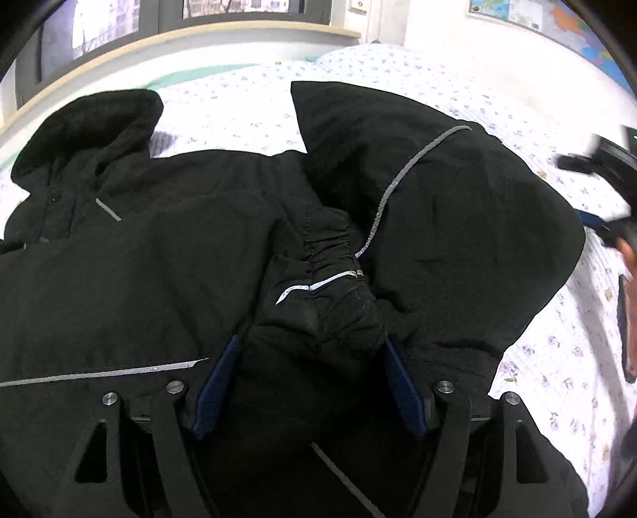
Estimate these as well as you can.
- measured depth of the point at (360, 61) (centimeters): 46.3
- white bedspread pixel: (398, 75)
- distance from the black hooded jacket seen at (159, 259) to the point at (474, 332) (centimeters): 17.3
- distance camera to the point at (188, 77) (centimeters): 44.0
